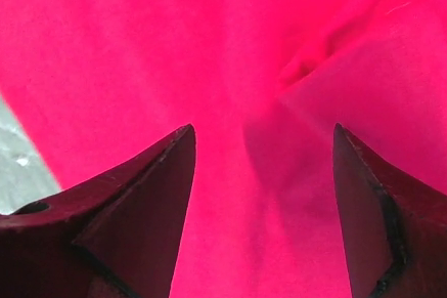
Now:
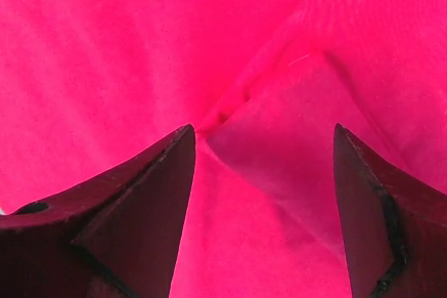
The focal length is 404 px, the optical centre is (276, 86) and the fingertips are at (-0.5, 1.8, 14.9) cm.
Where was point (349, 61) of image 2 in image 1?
out of view
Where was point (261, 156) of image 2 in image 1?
[344, 114]
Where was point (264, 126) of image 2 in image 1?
[351, 81]
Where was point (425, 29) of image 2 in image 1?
out of view
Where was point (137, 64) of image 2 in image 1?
[212, 5]
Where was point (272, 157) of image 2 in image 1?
[356, 116]
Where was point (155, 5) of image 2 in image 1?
out of view
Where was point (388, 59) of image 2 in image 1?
out of view
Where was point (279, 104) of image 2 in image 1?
[370, 57]
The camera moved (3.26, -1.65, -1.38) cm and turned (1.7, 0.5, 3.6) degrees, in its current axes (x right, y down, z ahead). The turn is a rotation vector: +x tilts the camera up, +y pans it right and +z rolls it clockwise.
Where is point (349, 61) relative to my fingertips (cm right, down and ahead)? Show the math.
Match in image 1: out of view, so can't triangulate
Depth ≈ 16.3 cm
Right of the camera = (x - centre x) × depth / focal length = (349 - 276) × 16.3 / 404 = 2.9 cm
Down from the camera = (y - centre y) × depth / focal length = (61 - 86) × 16.3 / 404 = -1.0 cm
Offset = (right, down, depth) - fingertips = (2.9, -1.0, 16.3) - (-0.5, 1.8, 14.9) = (3.4, -2.8, 1.4) cm
Would the fingertips close on that exact spot? no
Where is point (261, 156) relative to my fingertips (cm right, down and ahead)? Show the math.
Match in image 1: (344, 114)
Lens distortion: small
Corrected for the turn = (344, 114) rotated by (-1.7, -0.5, -3.6) degrees = (343, 122)
Parallax in x = 343 - 261 = 82 px
Pixels from centre = 343 - 276 = 67 px
Depth = (focal length × move right - pixels from centre × move ahead) / parallax = (404 × 3.26 - 67 × (-1.38)) / 82 = (1317.04 - (-92.46)) / 82 = 1409.5 / 82 = 17.2 cm
Right of the camera = (x - centre x) × depth / focal length = (261 - 276) × 17.2 / 404 = -0.6 cm
Down from the camera = (y - centre y) × depth / focal length = (156 - 86) × 17.2 / 404 = 3.0 cm
Offset = (right, down, depth) - fingertips = (-0.6, 3.0, 17.2) - (-0.5, 1.8, 14.9) = (-0.1, 1.2, 2.3) cm
Would the fingertips close on that exact spot? no
